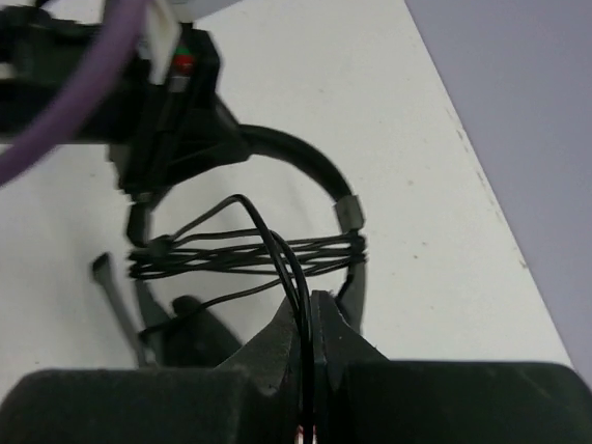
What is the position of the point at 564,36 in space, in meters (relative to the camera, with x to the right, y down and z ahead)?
(0.341, -0.235, 0.502)

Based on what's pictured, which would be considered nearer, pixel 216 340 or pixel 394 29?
pixel 216 340

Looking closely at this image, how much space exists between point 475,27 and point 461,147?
0.583ft

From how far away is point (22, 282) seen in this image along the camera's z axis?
0.366 metres

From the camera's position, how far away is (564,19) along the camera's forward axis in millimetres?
497

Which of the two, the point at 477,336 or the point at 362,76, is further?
the point at 362,76

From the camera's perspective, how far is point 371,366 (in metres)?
0.033

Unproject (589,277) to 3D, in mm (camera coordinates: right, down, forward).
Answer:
(418, 79, 560)

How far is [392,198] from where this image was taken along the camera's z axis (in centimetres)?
56.0

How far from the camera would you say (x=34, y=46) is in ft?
0.554

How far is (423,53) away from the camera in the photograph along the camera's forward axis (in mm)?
669

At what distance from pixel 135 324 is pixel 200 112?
0.834 ft

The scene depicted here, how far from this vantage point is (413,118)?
0.619 metres

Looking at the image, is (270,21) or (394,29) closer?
(270,21)

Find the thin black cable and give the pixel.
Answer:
[253, 254]

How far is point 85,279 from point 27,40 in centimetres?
26.8

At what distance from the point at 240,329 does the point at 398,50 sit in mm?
497

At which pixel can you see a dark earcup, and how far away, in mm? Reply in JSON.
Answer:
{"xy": [196, 332], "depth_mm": 258}

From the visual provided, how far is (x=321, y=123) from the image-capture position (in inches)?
21.47
